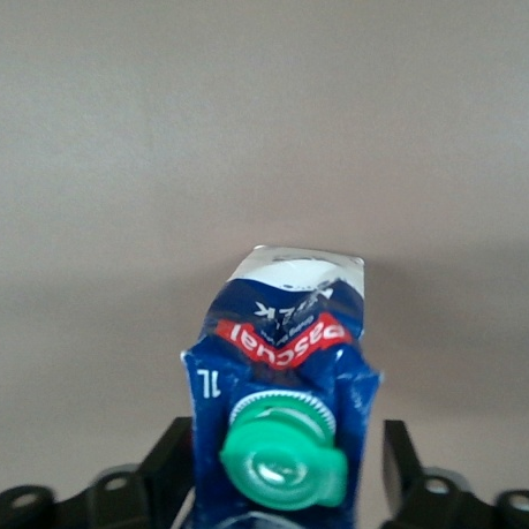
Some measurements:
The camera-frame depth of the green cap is 120 mm.
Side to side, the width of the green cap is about 31 mm.
